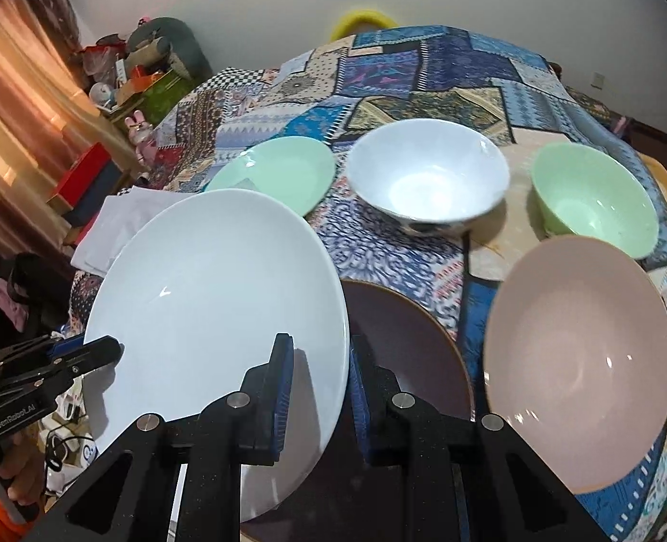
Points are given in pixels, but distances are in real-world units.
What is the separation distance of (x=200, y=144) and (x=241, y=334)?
0.898 metres

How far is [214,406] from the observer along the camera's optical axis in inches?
2.81

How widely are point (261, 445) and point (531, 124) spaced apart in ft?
1.622

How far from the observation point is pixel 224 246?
16.4 cm

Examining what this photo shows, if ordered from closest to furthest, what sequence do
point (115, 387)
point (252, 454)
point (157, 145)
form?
point (252, 454), point (115, 387), point (157, 145)

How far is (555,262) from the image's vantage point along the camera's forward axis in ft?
0.510

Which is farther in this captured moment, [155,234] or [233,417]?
[155,234]

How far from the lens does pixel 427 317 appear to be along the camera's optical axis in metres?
0.181

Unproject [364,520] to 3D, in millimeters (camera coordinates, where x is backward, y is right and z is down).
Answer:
(-130, 21, 150)

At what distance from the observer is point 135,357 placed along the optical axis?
15.9 cm

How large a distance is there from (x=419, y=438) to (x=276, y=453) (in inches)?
1.41

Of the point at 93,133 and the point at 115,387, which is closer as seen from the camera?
the point at 115,387

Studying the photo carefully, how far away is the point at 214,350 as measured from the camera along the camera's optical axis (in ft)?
0.492

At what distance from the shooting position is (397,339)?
0.605 feet

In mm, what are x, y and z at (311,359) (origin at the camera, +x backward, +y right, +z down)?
(-122, -9, 38)

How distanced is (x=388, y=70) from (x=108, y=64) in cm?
176.2

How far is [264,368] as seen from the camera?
94mm

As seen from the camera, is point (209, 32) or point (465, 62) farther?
point (209, 32)

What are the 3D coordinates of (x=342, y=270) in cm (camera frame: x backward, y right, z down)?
(-23.6, 0.7, 0.0)

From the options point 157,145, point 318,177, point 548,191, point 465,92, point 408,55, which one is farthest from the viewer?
point 157,145

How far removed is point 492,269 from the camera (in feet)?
0.686

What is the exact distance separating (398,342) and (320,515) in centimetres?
12.6

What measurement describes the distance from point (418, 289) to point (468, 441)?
0.155 metres
